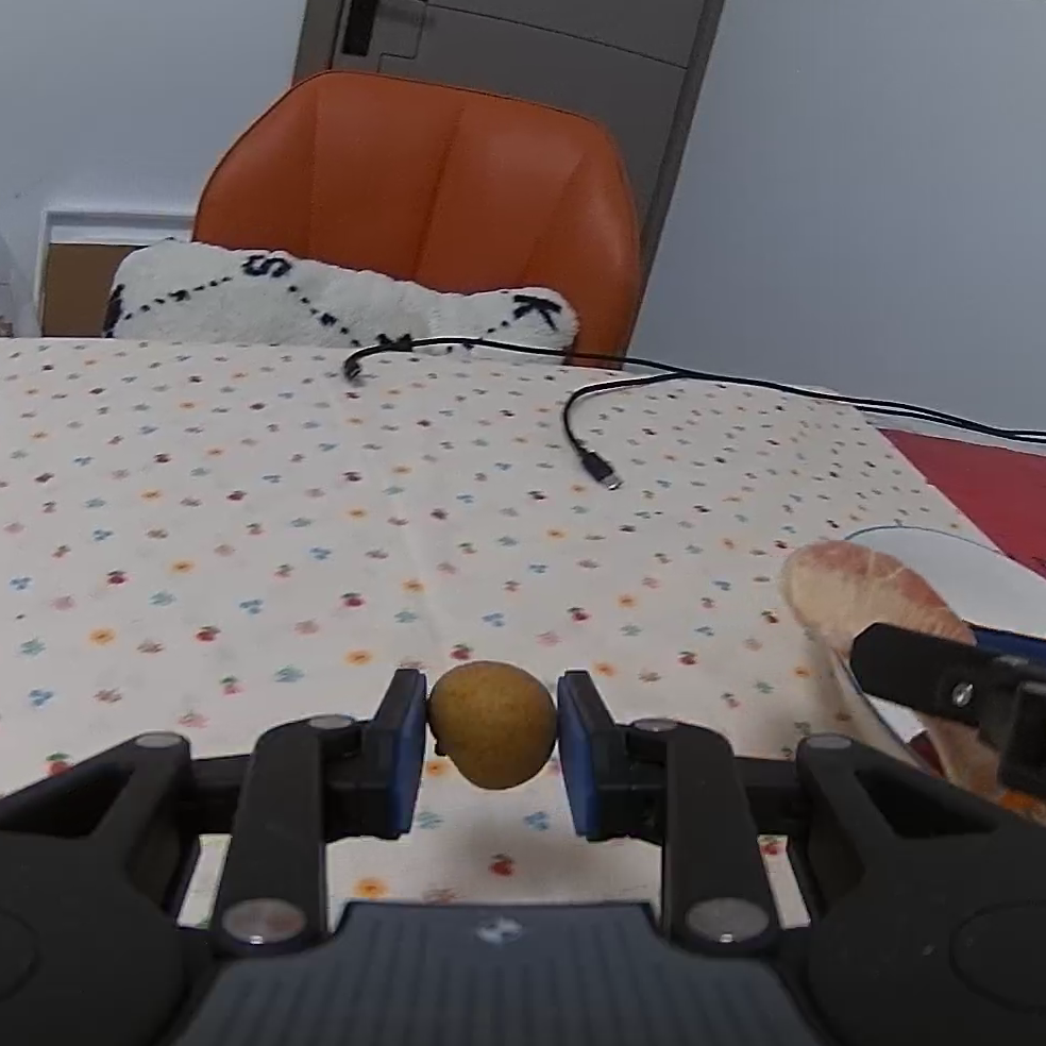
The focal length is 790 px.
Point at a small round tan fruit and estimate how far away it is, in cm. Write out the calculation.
Location: (490, 714)
Endpoints: (492, 662), (492, 789)
Span in pixels = 789 - 662 = 127 px
Actual span ~ 2.5 cm
Distance from the camera = focal length * actual span / span in pixels = 790 * 2.5 / 127 = 15.6 cm
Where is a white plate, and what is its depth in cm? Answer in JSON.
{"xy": [992, 590], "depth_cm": 34.2}
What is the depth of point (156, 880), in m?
0.074
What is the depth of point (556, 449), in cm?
42.6
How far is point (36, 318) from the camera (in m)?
1.376
